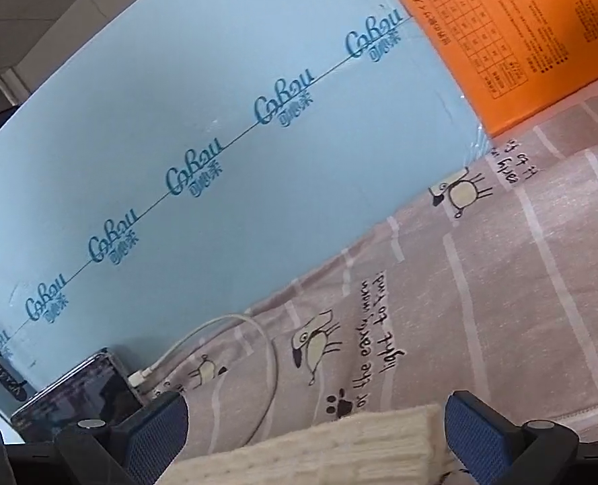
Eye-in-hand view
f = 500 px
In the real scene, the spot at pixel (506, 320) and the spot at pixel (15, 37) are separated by 4.30 meters, point to point.
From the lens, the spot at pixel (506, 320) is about 0.21 meters away.
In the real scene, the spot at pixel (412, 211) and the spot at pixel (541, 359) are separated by 0.22 meters, point to point.
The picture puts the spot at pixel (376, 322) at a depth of 0.26 meters.
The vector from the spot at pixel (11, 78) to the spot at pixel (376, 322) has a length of 4.62 meters.
